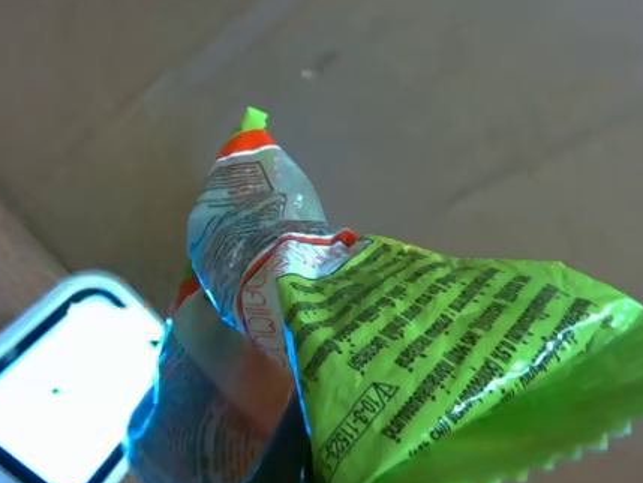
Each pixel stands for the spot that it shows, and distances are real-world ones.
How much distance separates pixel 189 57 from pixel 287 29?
0.057 meters

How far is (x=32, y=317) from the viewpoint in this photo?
23.3cm

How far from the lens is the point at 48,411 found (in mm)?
225

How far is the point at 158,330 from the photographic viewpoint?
0.879ft

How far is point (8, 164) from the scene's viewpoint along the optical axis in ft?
1.063

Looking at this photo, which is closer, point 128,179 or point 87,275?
point 87,275

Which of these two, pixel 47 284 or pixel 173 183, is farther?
pixel 47 284

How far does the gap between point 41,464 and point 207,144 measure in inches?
7.02

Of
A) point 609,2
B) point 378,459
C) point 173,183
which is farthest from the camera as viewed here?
point 173,183

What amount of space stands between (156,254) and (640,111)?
0.290 m

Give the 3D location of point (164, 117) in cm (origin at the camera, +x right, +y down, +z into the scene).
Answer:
(-9.0, -7.1, 28.1)

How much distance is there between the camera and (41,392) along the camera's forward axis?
225 millimetres

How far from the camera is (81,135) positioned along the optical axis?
0.301m

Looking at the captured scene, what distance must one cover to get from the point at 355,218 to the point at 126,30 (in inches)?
6.34

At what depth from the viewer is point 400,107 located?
0.246 metres

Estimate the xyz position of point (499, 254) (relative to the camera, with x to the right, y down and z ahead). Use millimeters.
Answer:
(101, 7, 273)

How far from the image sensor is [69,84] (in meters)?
0.285

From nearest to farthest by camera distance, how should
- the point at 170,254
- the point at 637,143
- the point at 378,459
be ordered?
the point at 378,459 → the point at 637,143 → the point at 170,254

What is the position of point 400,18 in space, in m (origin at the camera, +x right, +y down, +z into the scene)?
(0.037, -0.104, 0.226)

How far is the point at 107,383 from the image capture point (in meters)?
0.244

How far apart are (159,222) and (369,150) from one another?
148 mm

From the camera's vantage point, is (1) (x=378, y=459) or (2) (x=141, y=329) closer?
(1) (x=378, y=459)

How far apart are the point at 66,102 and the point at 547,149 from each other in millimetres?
272
